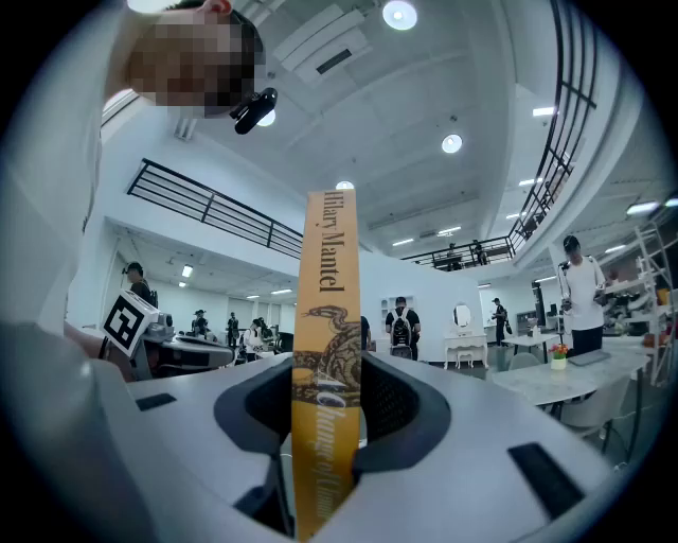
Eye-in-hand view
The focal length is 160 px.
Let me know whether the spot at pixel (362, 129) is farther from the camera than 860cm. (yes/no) no
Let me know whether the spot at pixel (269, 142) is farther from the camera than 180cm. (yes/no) yes
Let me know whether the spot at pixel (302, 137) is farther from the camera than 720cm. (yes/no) no
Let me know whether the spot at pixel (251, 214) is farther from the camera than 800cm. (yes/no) no
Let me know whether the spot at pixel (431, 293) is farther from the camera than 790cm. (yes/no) no
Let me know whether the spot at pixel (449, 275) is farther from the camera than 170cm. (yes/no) yes
